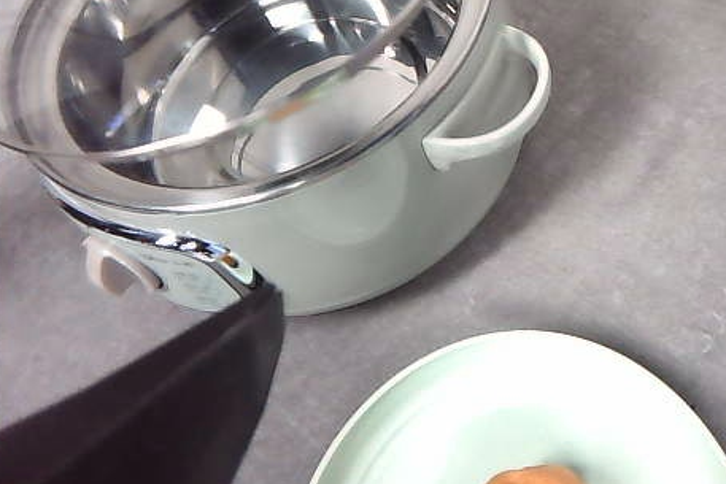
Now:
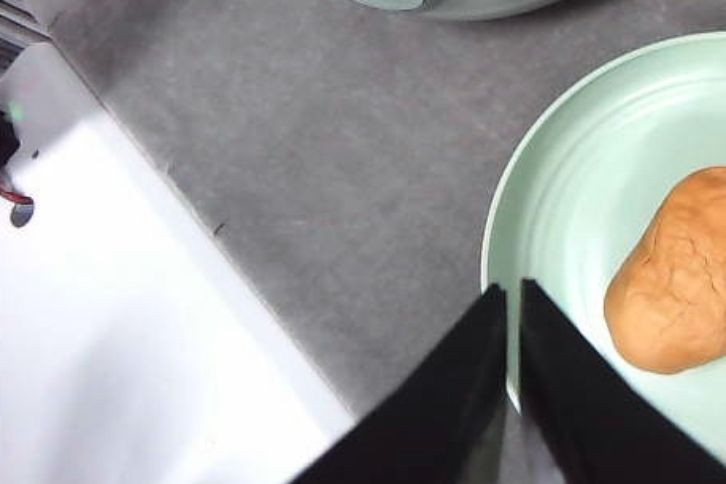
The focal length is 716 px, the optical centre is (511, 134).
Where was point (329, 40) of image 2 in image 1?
[137, 330]
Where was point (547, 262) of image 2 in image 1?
out of view
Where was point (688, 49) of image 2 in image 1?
[491, 347]
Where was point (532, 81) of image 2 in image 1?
[348, 374]
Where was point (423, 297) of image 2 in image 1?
out of view
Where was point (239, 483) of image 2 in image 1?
out of view
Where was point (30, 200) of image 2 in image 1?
out of view
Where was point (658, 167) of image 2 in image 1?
[466, 464]
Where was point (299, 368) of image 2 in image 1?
out of view
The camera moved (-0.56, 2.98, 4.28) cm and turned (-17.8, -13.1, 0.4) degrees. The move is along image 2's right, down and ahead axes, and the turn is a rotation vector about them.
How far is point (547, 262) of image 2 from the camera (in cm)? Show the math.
Match in image 1: out of view, so can't triangulate
Depth ~ 32.8 cm
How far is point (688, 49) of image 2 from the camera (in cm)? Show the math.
Match in image 1: (491, 347)
Lens distortion: small
Without the rotation = (491, 347) rotated by (17.8, 13.1, -0.4) degrees = (656, 119)
Parallax in y = 119 - 49 = 70 px
Pixels from centre = 119 - 134 = -15 px
Depth = (focal length * move down - pixels from centre * move ahead) / parallax = (716 * 2.98 - (-15) * 4.28) / 70 = (2133.68 - (-64.2)) / 70 = 2197.88 / 70 = 31.4 cm
